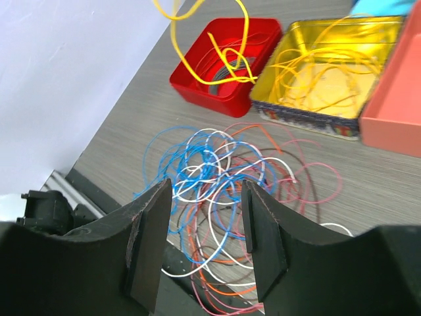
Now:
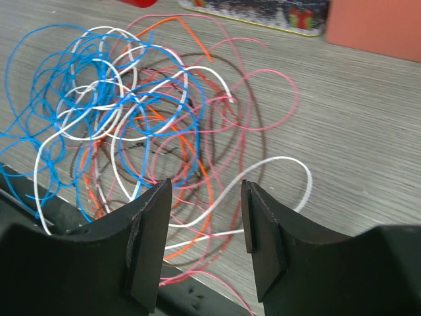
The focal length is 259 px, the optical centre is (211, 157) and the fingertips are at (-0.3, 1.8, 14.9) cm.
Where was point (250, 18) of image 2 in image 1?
[309, 128]
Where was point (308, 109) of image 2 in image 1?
[352, 190]
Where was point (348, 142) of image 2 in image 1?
[383, 216]
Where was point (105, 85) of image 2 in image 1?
[208, 167]
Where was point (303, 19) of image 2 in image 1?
[345, 131]
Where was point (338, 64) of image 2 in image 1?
[374, 160]
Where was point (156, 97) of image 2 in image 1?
[242, 176]
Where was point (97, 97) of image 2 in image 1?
[202, 173]
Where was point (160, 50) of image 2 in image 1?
[246, 145]
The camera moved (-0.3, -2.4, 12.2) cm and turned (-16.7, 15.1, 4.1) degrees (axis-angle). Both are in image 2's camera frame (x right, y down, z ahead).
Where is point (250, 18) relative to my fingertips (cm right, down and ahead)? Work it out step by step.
In image 1: (309, 128)
Lens distortion: small
Without the rotation = (309, 128) rotated by (16.7, -15.1, -4.1) degrees = (236, 46)
Shift in y = 46 - 18 = 28 px
Pixels from centre = 46 - 157 = -111 px
Depth = (focal length · move down - pixels from centre · move ahead) / shift = (259 · (-2.4) - (-111) · 12.2) / 28 = (-621.6 - (-1354.2)) / 28 = 732.6 / 28 = 26.2 cm
Right of the camera ≈ 4.0 cm
Down from the camera ≈ -14.2 cm
Offset = (right, down, depth) - fingertips = (4.0, -14.2, 26.2) - (-0.3, 1.8, 14.9) = (4.3, -16.0, 11.3) cm
Between the fingers? no
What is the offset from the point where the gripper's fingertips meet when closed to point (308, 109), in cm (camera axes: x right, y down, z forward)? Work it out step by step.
In image 1: (352, 190)
Lens distortion: small
Without the rotation = (352, 190) rotated by (16.7, -15.1, -4.1) degrees = (273, 107)
Shift in x = 273 - 308 = -35 px
Pixels from centre = 273 - 211 = 62 px
Depth = (focal length · move right - pixels from centre · move ahead) / shift = (259 · (-0.3) - 62 · 12.2) / (-35) = (-77.7 - 756.4) / (-35) = -834.1 / (-35) = 23.8 cm
Right of the camera = (x - centre x) · depth / focal length = (308 - 211) · 23.8 / 259 = 8.9 cm
Down from the camera = (y - centre y) · depth / focal length = (109 - 157) · 23.8 / 259 = -4.4 cm
Offset = (right, down, depth) - fingertips = (8.9, -4.4, 23.8) - (-0.3, 1.8, 14.9) = (9.2, -6.2, 8.9) cm
Between the fingers? no
